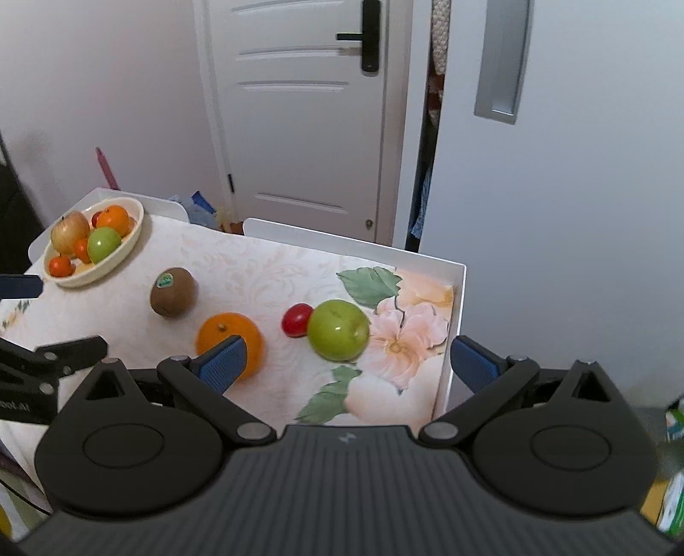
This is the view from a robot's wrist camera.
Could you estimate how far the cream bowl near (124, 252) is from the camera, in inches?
14.2 inches
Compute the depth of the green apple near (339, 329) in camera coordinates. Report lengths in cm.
25.6 centimeters
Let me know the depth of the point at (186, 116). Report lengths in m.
1.157 meters
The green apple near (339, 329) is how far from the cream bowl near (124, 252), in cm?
32.3 centimeters
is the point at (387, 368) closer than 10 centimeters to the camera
Nope
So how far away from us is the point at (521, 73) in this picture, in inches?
9.3 inches
